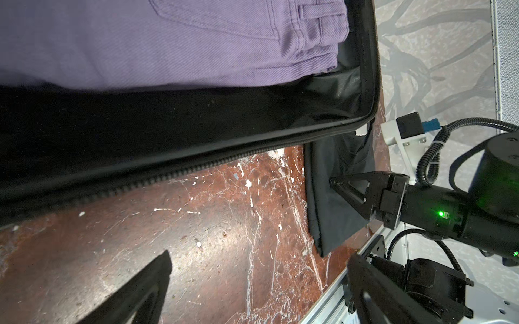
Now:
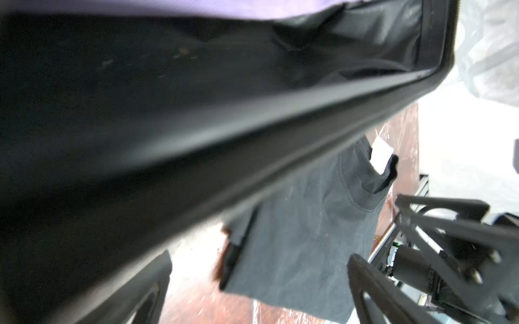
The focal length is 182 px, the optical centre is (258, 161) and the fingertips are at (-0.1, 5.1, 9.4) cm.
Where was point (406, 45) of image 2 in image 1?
[352, 100]
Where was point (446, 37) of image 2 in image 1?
[375, 97]
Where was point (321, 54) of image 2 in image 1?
[299, 102]
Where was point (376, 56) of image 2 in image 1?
[333, 106]
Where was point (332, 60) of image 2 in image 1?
[305, 107]
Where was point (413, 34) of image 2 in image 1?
[356, 94]
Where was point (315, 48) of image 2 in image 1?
[295, 98]
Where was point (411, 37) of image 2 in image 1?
[355, 95]
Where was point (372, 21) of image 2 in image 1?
[331, 84]
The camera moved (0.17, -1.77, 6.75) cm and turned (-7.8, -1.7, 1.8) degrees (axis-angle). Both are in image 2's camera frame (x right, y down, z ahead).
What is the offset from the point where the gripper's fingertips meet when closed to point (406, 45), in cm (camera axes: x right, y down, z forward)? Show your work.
In image 1: (352, 100)
Lens distortion: small
Without the rotation = (352, 100) rotated by (7.8, 1.7, -1.8) degrees = (362, 66)
Parallax in x = 362 - 406 = -44 px
Pixels from centre = 362 - 258 = 104 px
Depth = (focal length * move right - pixels from centre * move ahead) / parallax = (182 * 0.17 - 104 * 6.75) / (-44) = (30.94 - 702) / (-44) = -671.06 / (-44) = 15.3 cm
Right of the camera ≈ 12.5 cm
Down from the camera ≈ -9.2 cm
From the fingertips = (right, down, depth) - fingertips = (12.5, -9.2, 15.3) - (-0.1, 5.1, 9.4) = (12.6, -14.3, 5.9) cm
Between the fingers? no
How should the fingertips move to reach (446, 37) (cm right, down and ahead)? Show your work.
In image 1: (375, 97)
Lens distortion: small
Without the rotation = (375, 97) rotated by (7.8, 1.7, -1.8) degrees = (388, 62)
Parallax in x = 388 - 446 = -58 px
Pixels from centre = 388 - 258 = 130 px
Depth = (focal length * move right - pixels from centre * move ahead) / parallax = (182 * 0.17 - 130 * 6.75) / (-58) = (30.94 - 877.5) / (-58) = -846.56 / (-58) = 14.6 cm
Right of the camera ≈ 15.1 cm
Down from the camera ≈ -9.3 cm
From the fingertips = (right, down, depth) - fingertips = (15.1, -9.3, 14.6) - (-0.1, 5.1, 9.4) = (15.2, -14.4, 5.2) cm
Between the fingers? no
